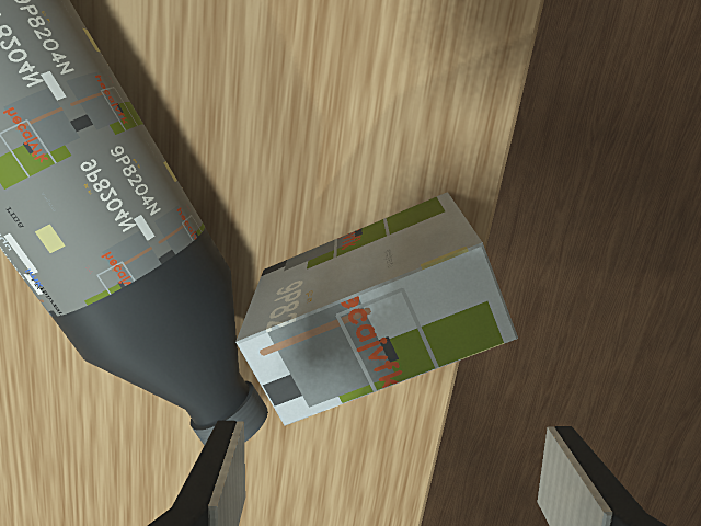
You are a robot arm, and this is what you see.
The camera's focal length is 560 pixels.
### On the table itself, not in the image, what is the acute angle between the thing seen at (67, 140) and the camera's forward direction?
~25°.

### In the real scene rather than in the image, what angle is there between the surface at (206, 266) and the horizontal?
~73°.

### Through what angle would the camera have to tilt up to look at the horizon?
~69°.

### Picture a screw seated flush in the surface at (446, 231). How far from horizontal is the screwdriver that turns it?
~0°.

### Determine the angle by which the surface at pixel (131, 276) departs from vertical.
~63°.

